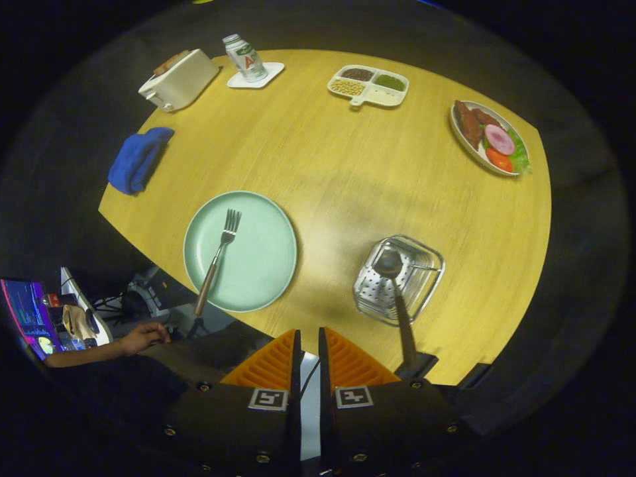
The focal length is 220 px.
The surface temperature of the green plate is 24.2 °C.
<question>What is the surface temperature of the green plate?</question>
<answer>The green plate's surface temperature is 24.2 °C.</answer>
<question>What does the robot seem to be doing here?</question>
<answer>It seems to be handling utensils and food items on a table, though the exact task isn't clear.</answer>
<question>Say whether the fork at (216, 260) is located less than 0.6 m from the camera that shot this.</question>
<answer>yes</answer>
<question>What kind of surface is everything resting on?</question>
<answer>A light wood-look tabletop</answer>
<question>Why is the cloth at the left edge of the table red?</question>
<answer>It isn't red; it's blue.</answer>
